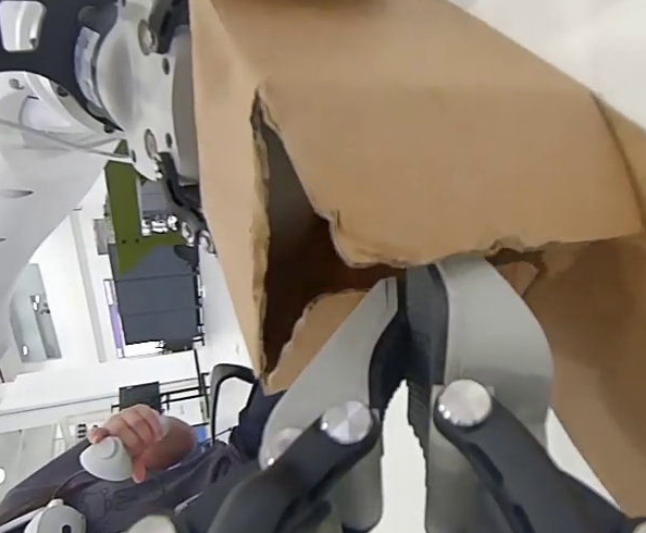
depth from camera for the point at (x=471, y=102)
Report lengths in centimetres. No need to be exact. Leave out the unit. 11
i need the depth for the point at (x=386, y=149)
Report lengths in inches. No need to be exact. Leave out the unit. 4
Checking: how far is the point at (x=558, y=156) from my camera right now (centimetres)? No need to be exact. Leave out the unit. 10
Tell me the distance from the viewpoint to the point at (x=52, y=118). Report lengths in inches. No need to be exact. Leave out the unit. 12
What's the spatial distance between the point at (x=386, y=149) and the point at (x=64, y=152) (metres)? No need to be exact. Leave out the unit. 0.28
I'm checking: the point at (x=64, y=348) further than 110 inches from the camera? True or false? True
